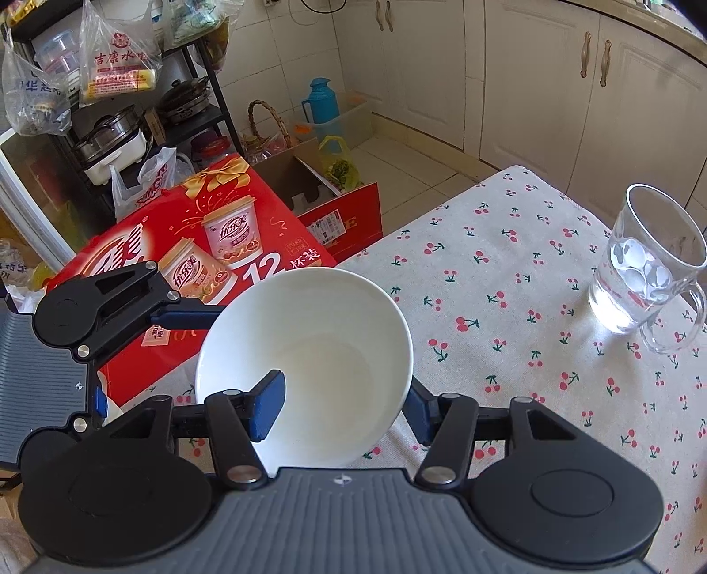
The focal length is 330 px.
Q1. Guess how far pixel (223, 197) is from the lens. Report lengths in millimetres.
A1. ~412 millimetres

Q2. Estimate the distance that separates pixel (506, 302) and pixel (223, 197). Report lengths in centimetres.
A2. ~36.9 centimetres

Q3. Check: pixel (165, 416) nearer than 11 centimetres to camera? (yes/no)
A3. Yes

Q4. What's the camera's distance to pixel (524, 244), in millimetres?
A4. ~257 millimetres

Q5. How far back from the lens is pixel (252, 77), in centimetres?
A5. ~120.1 centimetres

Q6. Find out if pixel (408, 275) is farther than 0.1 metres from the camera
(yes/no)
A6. Yes

